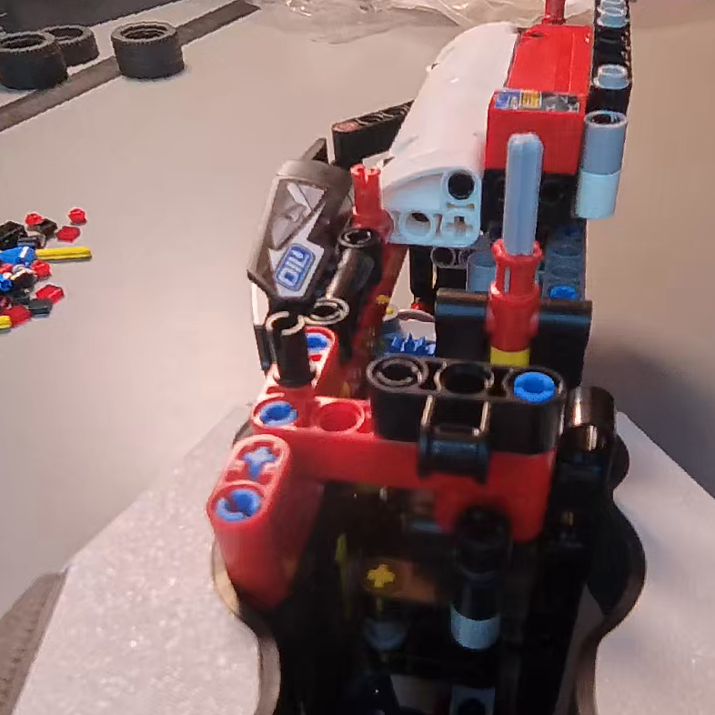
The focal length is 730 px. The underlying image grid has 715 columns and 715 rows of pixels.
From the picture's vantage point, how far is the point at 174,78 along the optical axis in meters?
0.55

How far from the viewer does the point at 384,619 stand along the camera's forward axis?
0.333 feet

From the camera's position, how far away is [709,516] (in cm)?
9.6

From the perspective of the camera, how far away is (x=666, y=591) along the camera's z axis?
82 millimetres

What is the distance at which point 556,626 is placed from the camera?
0.333ft

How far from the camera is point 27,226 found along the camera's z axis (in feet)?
1.26

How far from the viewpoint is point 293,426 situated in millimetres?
96

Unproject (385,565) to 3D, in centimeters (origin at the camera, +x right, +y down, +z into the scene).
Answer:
(0.5, 3.1, 10.0)

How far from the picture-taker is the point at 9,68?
532 millimetres

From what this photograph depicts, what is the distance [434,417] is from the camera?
3.81 inches
